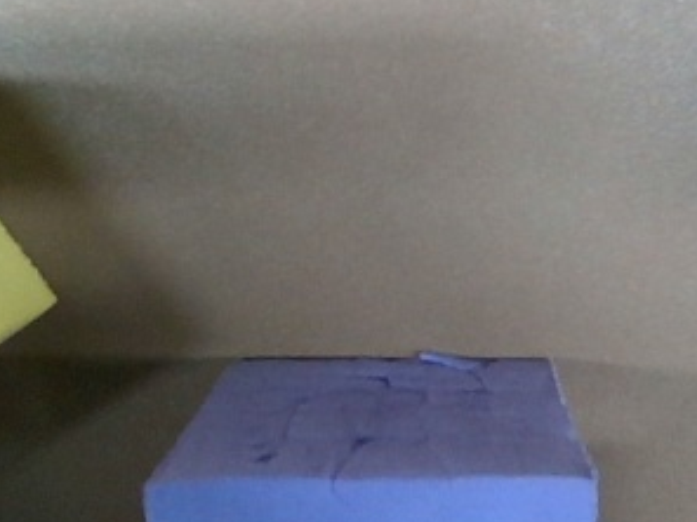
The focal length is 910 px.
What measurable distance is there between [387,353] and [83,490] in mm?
70

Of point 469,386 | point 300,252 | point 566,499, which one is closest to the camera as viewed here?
point 566,499

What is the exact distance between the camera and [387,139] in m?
0.170

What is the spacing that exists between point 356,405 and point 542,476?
41 mm

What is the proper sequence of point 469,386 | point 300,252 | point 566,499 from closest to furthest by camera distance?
point 566,499
point 469,386
point 300,252

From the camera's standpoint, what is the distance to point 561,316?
0.566 feet

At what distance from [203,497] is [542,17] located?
9.9 cm

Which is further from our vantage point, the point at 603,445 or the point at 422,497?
the point at 603,445

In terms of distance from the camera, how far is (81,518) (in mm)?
197

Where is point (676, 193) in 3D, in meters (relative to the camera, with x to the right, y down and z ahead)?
(0.061, -0.012, 0.164)

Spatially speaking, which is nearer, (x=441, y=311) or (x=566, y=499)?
(x=566, y=499)

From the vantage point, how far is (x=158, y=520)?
0.127m

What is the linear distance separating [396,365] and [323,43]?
0.202 ft

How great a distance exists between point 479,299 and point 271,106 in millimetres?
54

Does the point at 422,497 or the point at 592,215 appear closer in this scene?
the point at 422,497

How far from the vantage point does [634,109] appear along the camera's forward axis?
0.530 feet

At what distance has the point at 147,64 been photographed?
0.569 ft

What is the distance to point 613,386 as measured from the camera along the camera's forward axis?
6.86 inches

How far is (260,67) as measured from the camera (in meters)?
0.170

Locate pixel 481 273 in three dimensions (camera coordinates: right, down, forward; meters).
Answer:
(0.026, 0.002, 0.173)

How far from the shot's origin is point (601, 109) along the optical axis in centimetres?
16.2

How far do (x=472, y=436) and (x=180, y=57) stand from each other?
89 millimetres

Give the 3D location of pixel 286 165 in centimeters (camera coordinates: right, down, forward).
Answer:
(-1.1, -1.8, 17.4)
